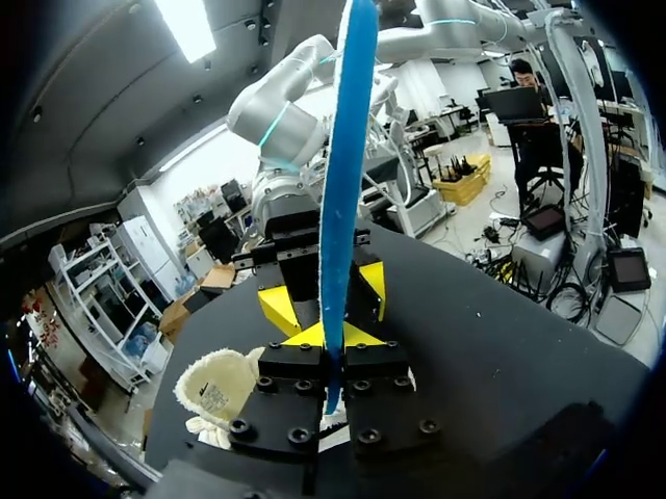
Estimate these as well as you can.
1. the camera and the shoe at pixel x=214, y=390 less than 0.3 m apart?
yes
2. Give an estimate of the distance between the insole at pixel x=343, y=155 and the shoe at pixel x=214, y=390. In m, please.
approx 0.203 m
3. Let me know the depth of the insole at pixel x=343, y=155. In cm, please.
5.1 cm, roughly.
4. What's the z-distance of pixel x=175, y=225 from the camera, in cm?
Roughly 396.7 cm from the viewpoint.
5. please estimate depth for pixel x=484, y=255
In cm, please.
Maybe 115.4 cm.
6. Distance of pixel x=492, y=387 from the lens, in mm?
It's 125 mm away.
